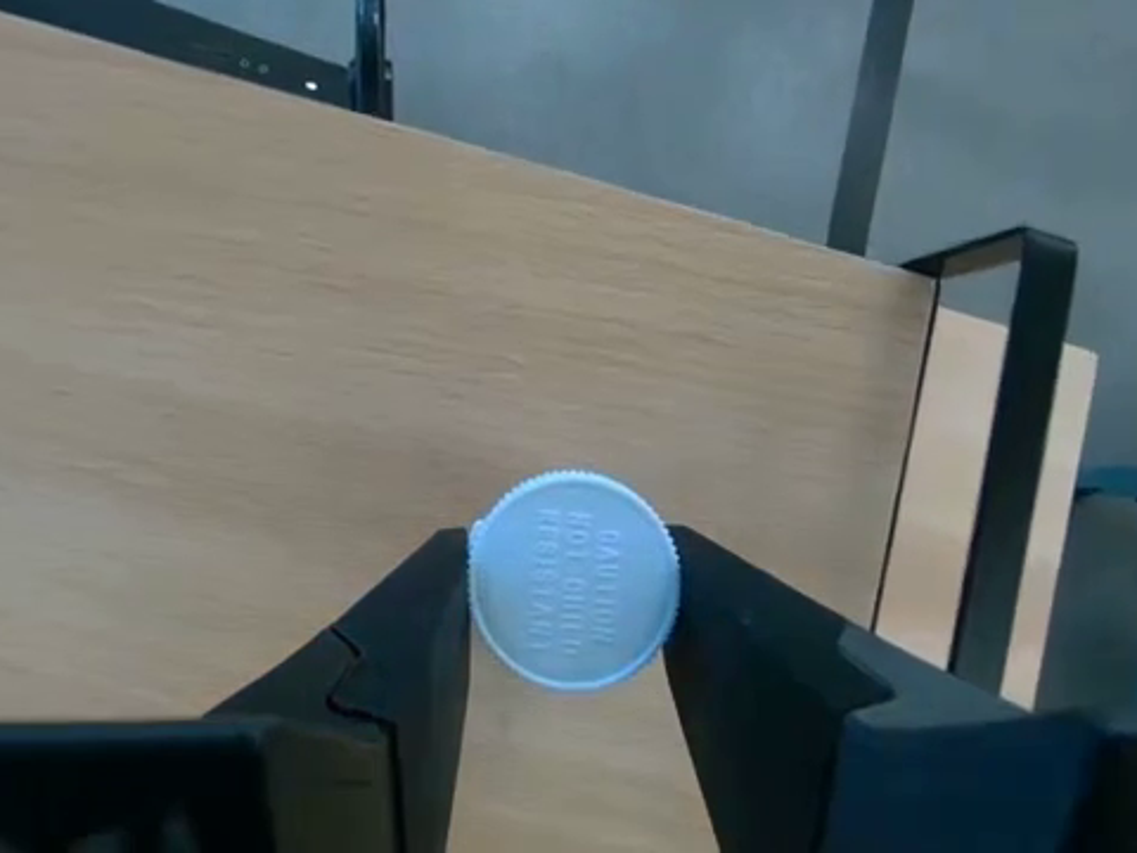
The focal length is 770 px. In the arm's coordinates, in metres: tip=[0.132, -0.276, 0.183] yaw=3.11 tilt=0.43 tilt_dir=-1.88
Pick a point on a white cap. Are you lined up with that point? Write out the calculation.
White cap: pixel (572, 548)
Where the gripper would land: (573, 558)
Error right in the picture ≈ -0.004 m
Error up in the picture ≈ 0.003 m
Picture right, in the arm's axes = (cos(yaw), sin(yaw)) = (cos(3.11), sin(3.11)) = (-1.000, 0.032)
Picture up, in the arm's axes = (-sin(yaw), cos(yaw)) = (-0.032, -1.000)
Move = error right × picture right + error up × picture up = -0.004 × (-1.000, 0.032) + 0.003 × (-0.032, -1.000) = (0.004, -0.003) m
Goal = tip + move = (0.132, -0.276) + (0.004, -0.003) = (0.136, -0.279) m
Distance to move = √(0.004² + (-0.003)²) = 0.005 m
Lined up (within 0.02 m)? 0.005 < 0.02, so yes
